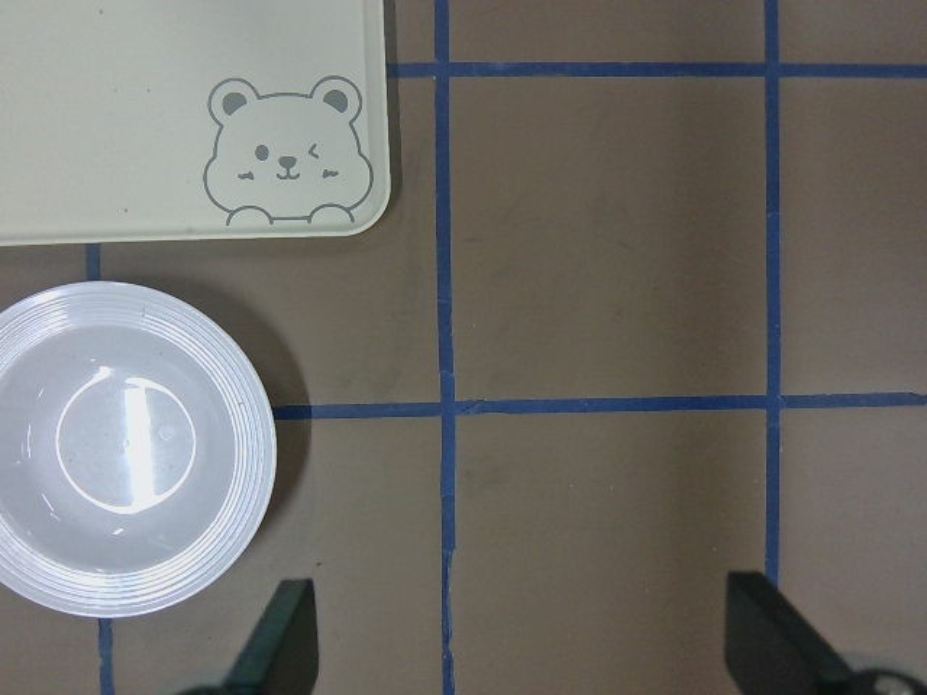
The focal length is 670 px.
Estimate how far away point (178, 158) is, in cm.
46.3
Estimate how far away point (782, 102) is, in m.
0.48
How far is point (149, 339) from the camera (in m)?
0.45
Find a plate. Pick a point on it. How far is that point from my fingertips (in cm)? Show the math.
Where the fingertips would meet: pixel (516, 589), depth: about 16.0 cm
Plate: pixel (139, 445), depth: about 46.8 cm
Ahead = object depth - fingertip depth = 46.8 - 16.0 = 30.8 cm
Right of the fingertips: about -23.9 cm
Down from the fingertips: about 1.0 cm
Straight-line distance = sqrt(ahead^2 + right^2 + down^2) = sqrt(30.8^2 + (-23.9)^2 + 1.0^2) = 39.0 cm
